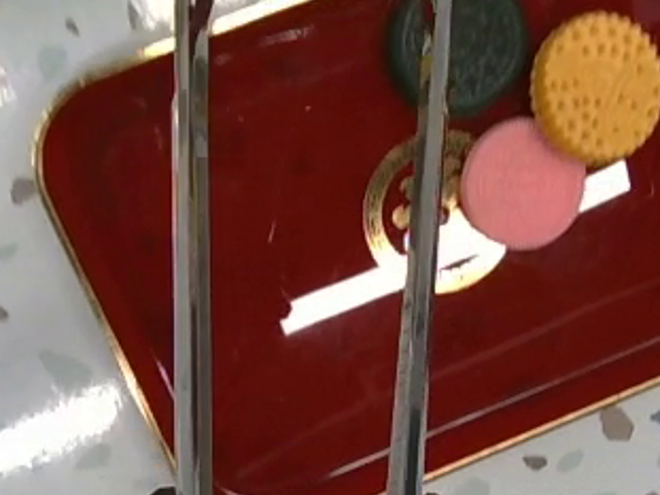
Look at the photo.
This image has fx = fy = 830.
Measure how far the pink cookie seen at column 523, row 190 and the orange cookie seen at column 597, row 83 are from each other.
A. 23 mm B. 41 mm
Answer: B
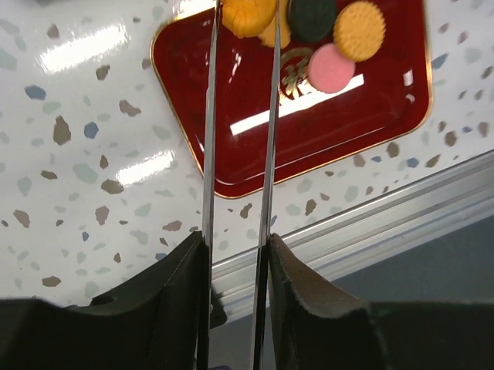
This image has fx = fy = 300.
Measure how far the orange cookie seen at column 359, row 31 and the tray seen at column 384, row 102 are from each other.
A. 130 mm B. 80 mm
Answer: B
